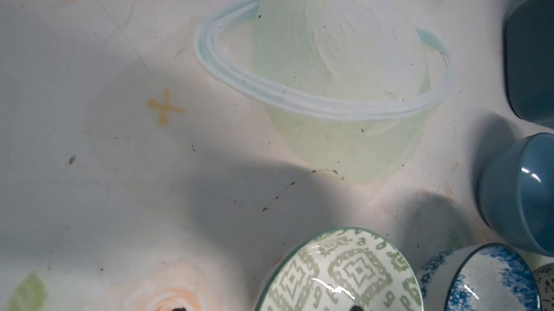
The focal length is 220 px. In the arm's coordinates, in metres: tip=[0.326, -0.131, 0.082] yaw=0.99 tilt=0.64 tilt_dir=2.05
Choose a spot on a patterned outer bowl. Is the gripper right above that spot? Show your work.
Patterned outer bowl: at (349, 269)
Going straight down, the gripper lands at: (231, 266)
Gap right in the picture ≈ 0.073 m
Gap up in the picture ≈ 0.001 m
Picture right, in the arm's axes = (cos(yaw), sin(yaw)) = (cos(0.99), sin(0.99)) = (0.549, 0.836)
Picture up, in the arm's axes = (-sin(yaw), cos(yaw)) = (-0.836, 0.549)
Move = gap right * picture right + gap up * picture up = 0.073 * (0.549, 0.836) + 0.001 * (-0.836, 0.549) = (0.039, 0.062) m
New position = tip + move = (0.326, -0.131) + (0.039, 0.062) = (0.365, -0.069) m
Length of the move = sqrt(0.039^2 + 0.062^2) = 0.073 m
Lined up (within 0.02 m)? 0.073 >= 0.02, so no
